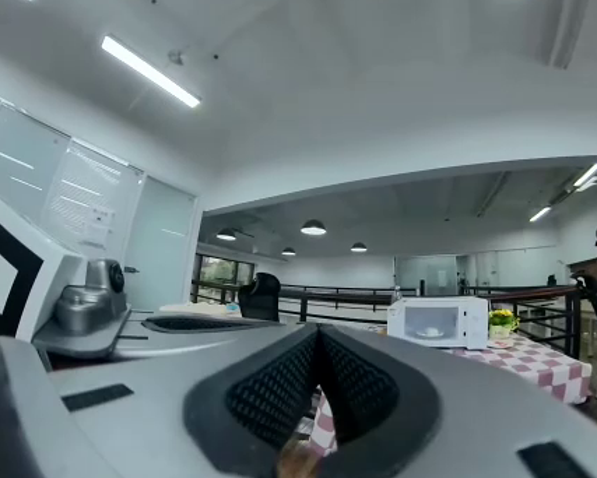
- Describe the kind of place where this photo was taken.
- It is a large indoor space, like an office or lab, with white walls, glass panels and dark railings.
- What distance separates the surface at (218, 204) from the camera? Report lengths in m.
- 3.31 m
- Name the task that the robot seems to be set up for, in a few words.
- Possibly a kitchen-style task with a microwave
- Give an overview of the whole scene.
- A grey and black gripper fills the foreground of this wide-angle view of a bright indoor room. Behind it, a white microwave and some yellow flowers sit on a table with a checkered cloth, and a black office chair stands further left. Dark railings, glass panels and hanging lamps are visible in the background.
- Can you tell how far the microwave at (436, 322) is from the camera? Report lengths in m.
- 0.98 m
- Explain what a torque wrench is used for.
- A torque wrench is used to tighten a nut or bolt to a specific torque so that it is neither too loose nor too tight.
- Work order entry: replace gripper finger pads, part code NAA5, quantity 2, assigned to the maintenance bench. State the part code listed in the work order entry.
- The part code listed is NAA5.
